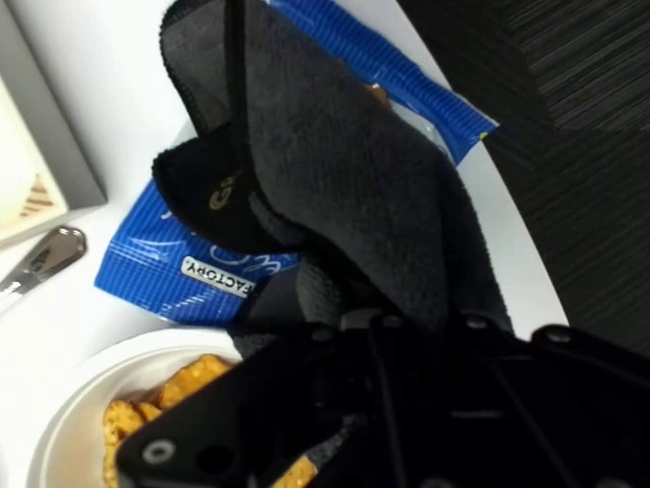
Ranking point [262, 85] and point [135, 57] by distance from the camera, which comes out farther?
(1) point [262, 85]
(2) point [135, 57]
2
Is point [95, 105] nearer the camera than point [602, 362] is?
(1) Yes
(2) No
2
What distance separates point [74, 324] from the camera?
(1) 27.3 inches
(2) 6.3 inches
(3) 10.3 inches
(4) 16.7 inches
3
